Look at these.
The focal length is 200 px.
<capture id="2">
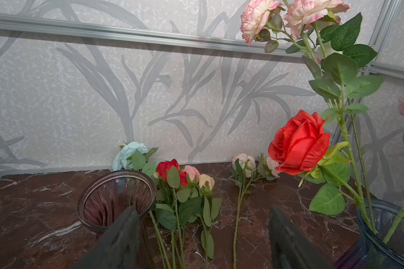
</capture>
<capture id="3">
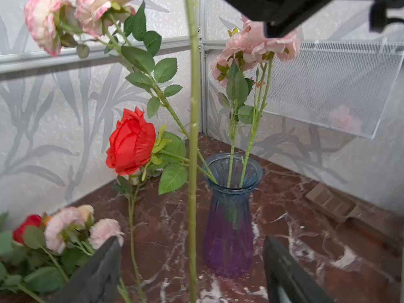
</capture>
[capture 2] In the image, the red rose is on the right.
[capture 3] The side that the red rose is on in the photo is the left.
